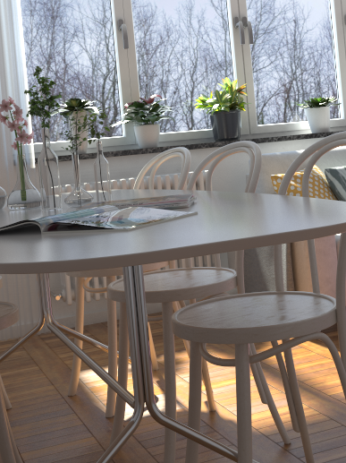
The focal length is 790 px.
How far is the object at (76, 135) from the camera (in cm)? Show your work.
Edges: (75, 98), (71, 204)
Actual span ~ 30.5 cm
Span in pixels = sqrt((75 - 71)**2 + (204 - 98)**2) = 106 px
Depth = focal length * actual span / span in pixels = 790 * 30.5 / 106 = 227.3 cm
